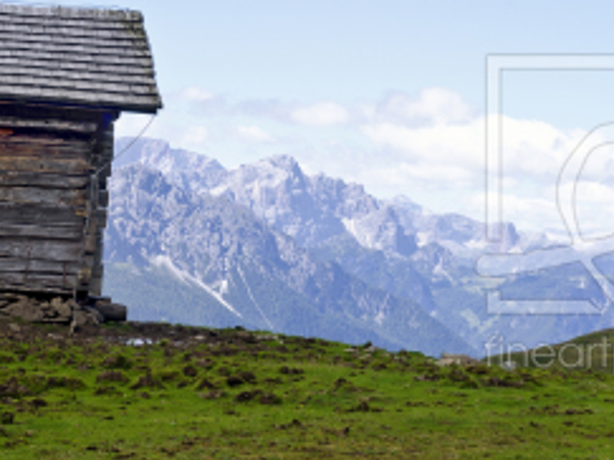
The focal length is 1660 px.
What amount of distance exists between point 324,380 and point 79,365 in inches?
171

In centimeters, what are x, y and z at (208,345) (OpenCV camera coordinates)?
(-196, 245, 3638)

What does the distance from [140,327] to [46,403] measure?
14.2m

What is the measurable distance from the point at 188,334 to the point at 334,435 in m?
15.8

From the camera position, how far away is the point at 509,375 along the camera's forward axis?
31635 millimetres

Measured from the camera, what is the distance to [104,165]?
42532 millimetres

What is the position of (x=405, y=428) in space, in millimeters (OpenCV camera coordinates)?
(1526, 2978, 25132)

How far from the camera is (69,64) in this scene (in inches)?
1666

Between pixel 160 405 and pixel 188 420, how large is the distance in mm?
1772

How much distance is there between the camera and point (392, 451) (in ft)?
75.4

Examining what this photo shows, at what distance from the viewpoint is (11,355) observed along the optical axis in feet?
104

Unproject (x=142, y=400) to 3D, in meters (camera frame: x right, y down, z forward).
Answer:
(-2.48, 2.70, 27.33)

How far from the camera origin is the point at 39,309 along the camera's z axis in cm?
4054

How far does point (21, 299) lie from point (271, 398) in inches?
574

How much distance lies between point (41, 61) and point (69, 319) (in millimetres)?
6497

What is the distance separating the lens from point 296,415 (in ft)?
85.2

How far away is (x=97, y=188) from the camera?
41.7 metres

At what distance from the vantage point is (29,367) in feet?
99.5
